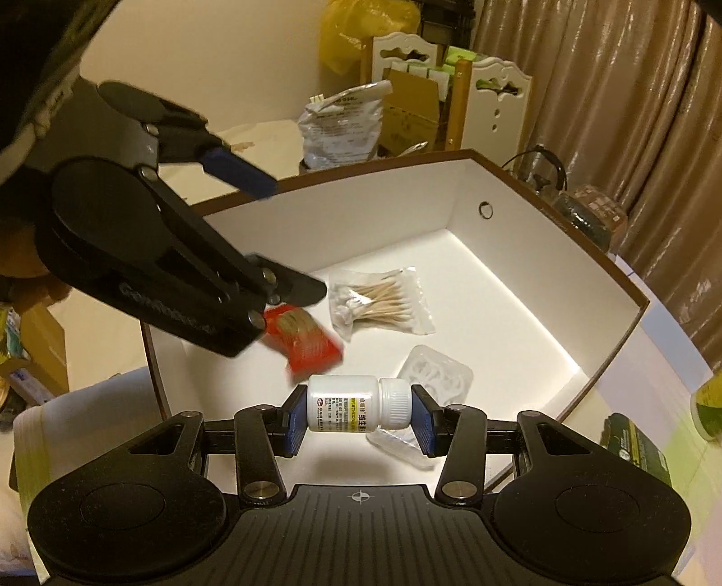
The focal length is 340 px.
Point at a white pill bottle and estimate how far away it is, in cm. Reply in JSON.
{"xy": [339, 401], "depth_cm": 12.5}
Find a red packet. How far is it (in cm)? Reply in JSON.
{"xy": [312, 350], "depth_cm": 26.0}
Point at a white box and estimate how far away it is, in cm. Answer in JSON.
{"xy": [527, 304], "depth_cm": 34.5}
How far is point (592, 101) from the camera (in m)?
0.933
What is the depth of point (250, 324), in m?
0.111
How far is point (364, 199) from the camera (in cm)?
30.9
